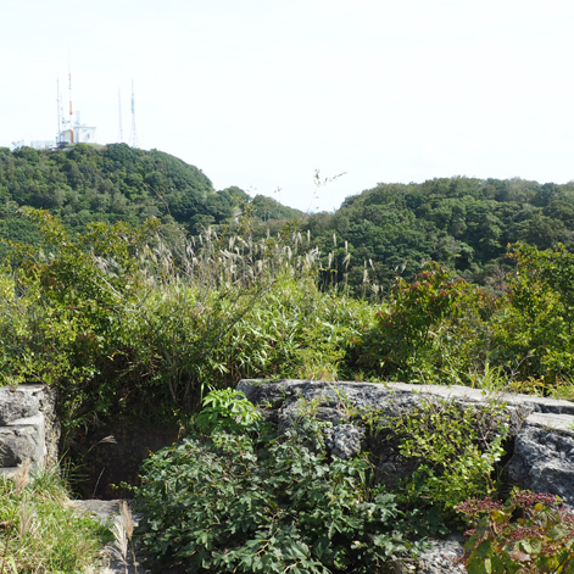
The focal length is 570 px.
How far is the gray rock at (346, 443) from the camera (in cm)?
424.6
